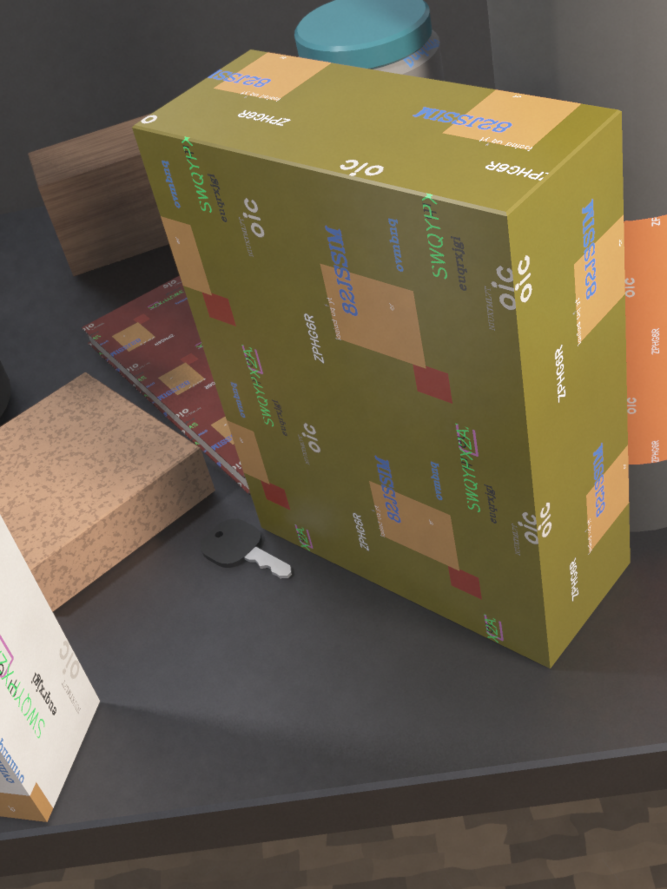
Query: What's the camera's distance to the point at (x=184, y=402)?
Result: 0.598m
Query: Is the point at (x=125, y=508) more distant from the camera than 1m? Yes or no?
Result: No
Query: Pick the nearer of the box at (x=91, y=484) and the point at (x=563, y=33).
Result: The point at (x=563, y=33)
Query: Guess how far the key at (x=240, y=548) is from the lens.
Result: 0.524m
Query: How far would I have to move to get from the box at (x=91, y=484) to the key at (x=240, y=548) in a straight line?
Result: 0.077m
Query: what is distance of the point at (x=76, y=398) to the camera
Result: 0.588m
